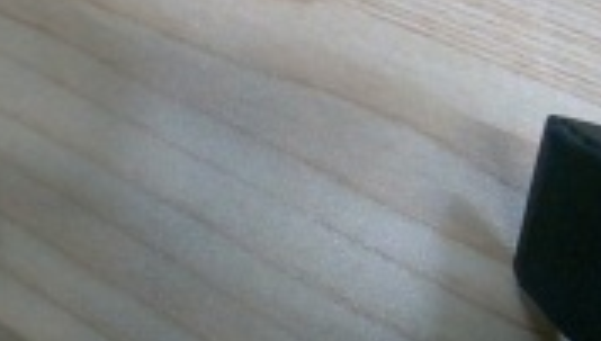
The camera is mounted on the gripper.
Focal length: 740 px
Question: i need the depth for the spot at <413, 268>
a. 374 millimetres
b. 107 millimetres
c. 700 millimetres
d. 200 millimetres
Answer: b

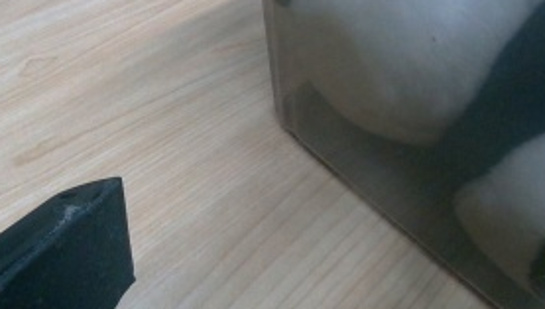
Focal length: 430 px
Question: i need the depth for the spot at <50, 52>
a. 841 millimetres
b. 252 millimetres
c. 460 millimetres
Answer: b

